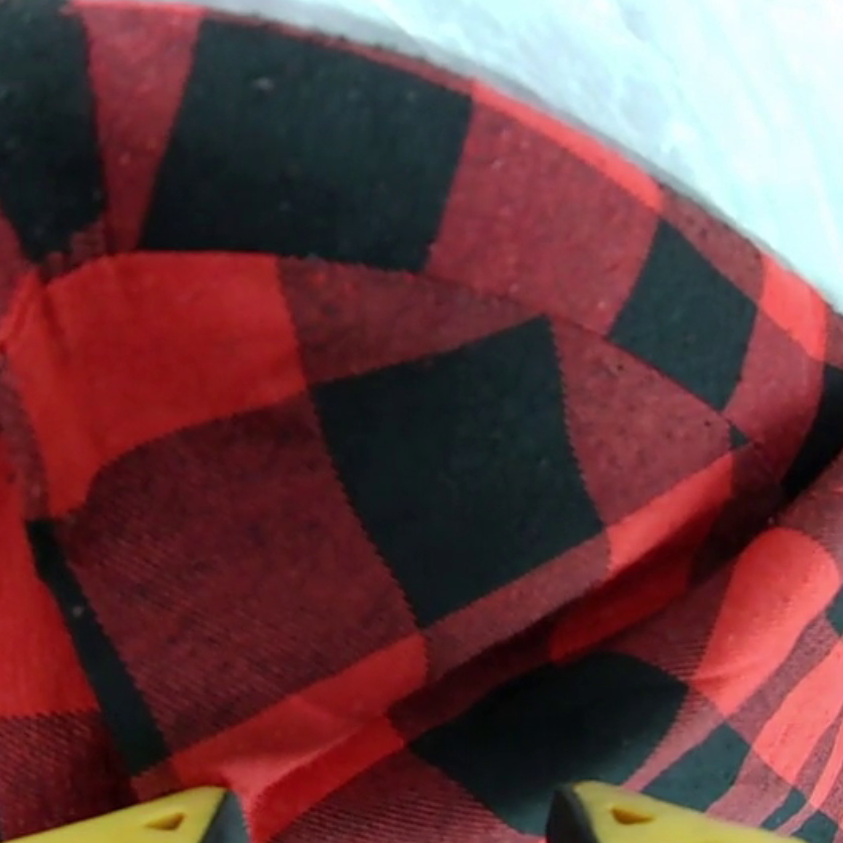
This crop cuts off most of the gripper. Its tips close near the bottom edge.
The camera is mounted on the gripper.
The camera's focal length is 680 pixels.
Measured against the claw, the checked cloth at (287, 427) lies left.
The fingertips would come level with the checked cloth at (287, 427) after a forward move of 25 millimeters.
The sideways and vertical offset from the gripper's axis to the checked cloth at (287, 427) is 17 millimeters to the left and 50 millimeters up.
